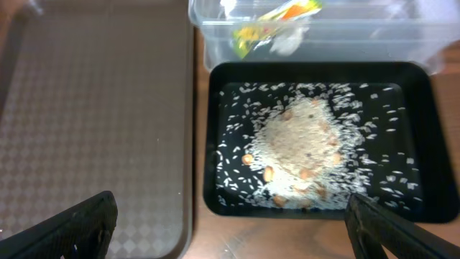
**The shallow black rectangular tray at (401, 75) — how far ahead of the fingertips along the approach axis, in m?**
0.228 meters

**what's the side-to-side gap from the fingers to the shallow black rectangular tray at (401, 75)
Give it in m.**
right 0.222 meters

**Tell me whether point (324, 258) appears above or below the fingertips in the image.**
below

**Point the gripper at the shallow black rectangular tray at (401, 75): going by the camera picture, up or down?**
up

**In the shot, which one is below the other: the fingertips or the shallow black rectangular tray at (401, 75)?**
the fingertips

